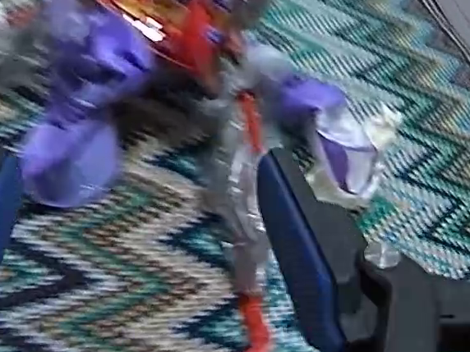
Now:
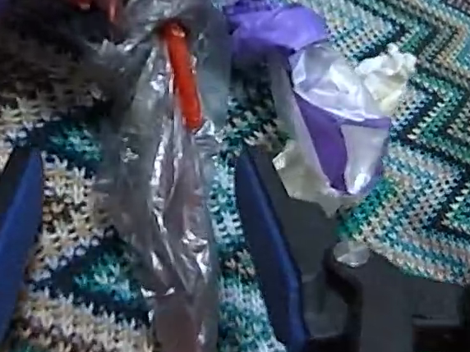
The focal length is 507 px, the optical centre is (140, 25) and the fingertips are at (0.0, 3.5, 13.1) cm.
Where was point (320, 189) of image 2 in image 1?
[337, 193]
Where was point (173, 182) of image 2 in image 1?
[246, 178]
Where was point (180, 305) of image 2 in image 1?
[246, 251]
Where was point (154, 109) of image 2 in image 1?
[235, 139]
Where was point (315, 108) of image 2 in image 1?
[330, 141]
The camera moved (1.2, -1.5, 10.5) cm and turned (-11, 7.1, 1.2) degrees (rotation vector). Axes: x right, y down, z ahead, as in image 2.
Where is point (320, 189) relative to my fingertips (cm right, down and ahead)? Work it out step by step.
Same point in image 1: (337, 193)
Lens distortion: too large to triangulate
Depth ≈ 14.4 cm
Right of the camera ≈ 5.6 cm
Down from the camera ≈ 5.1 cm
Offset = (right, down, depth) - fingertips = (5.6, 5.1, 14.4) - (0.0, 3.5, 13.1) = (5.6, 1.6, 1.3) cm
Between the fingers? no
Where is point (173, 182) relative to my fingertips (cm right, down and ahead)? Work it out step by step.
Same point in image 1: (246, 178)
Lens distortion: too large to triangulate
Depth ≈ 12.9 cm
Right of the camera = (x - centre x) × depth / focal length = (173 - 140) × 12.9 / 507 = 0.8 cm
Down from the camera = (y - centre y) × depth / focal length = (182 - 25) × 12.9 / 507 = 4.0 cm
Offset = (right, down, depth) - fingertips = (0.8, 4.0, 12.9) - (0.0, 3.5, 13.1) = (0.8, 0.5, -0.2) cm
Between the fingers? yes
